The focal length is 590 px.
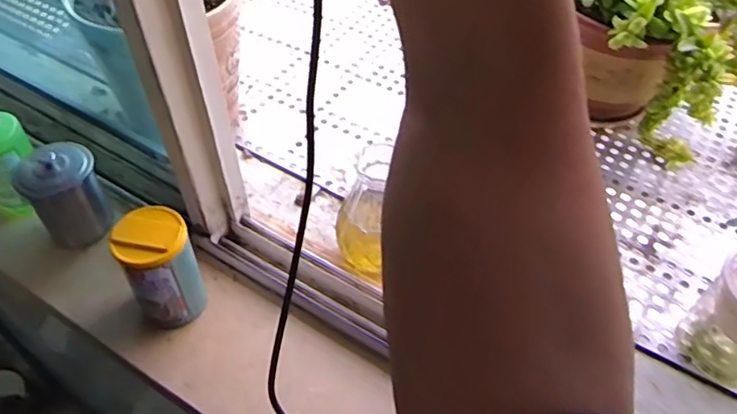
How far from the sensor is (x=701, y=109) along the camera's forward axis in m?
0.73

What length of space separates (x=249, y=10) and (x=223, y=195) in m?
0.56

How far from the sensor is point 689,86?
715 millimetres

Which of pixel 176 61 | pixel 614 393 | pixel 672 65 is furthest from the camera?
pixel 672 65

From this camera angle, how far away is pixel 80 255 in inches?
25.77

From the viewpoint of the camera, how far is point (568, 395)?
0.18 metres

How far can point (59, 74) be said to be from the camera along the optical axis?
96.7 centimetres

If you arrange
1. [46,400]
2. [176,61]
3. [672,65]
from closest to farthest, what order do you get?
[176,61], [672,65], [46,400]

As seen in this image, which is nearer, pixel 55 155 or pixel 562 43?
pixel 562 43

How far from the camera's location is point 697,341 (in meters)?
0.65

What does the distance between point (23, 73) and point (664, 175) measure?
1057mm

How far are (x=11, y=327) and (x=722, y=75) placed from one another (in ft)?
5.39

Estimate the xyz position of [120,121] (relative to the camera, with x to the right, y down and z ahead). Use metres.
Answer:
(-0.376, -0.130, 0.889)

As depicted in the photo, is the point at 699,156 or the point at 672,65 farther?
the point at 699,156

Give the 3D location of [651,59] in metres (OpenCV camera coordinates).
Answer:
(0.359, -0.188, 0.743)

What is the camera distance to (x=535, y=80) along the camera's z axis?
19.8 centimetres

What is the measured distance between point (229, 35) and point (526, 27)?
2.032ft

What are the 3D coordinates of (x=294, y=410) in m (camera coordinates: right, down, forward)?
(-0.072, 0.198, 0.570)

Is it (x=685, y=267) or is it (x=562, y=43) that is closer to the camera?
(x=562, y=43)

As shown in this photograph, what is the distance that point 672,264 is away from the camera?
73.1 centimetres

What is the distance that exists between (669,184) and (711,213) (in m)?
0.07

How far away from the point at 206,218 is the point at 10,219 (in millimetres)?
245

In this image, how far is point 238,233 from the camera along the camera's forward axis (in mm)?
677
